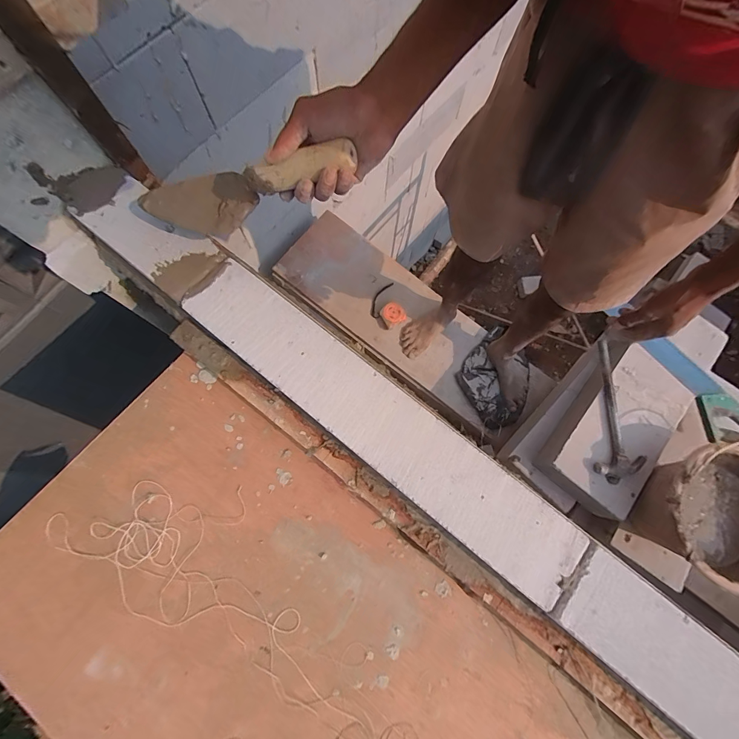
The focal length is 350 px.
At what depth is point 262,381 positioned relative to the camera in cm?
50.2

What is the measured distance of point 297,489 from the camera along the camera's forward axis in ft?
1.722

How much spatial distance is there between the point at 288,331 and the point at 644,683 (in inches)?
22.59

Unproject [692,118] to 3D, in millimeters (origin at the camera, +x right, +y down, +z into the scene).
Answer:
(364, -283, 394)

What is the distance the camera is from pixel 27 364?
1.334 m

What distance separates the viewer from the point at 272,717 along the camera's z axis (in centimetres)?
45.0

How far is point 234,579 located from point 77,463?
0.947 feet

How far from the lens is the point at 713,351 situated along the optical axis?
3.119ft

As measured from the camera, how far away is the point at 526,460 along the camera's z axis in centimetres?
93.3

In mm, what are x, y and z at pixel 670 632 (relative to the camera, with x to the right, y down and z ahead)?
(344, 301, 400)

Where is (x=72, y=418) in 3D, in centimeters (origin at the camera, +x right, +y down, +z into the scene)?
(-146.4, 24.0, 172.6)

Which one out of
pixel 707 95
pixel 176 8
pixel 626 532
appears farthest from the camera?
pixel 626 532

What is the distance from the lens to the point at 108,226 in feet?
1.675

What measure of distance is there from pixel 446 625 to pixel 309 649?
7.42 inches

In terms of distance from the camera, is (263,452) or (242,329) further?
(263,452)

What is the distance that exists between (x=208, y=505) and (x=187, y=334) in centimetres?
25.3

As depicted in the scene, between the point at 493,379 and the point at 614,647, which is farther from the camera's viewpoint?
the point at 493,379

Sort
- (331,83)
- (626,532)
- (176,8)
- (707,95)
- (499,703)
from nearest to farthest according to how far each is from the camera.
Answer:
1. (707,95)
2. (499,703)
3. (176,8)
4. (626,532)
5. (331,83)

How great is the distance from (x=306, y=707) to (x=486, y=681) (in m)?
0.240

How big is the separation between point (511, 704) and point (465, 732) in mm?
69

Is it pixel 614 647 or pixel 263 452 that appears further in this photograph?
pixel 263 452

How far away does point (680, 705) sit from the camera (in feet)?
1.238

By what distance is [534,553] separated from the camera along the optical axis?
41.3 cm
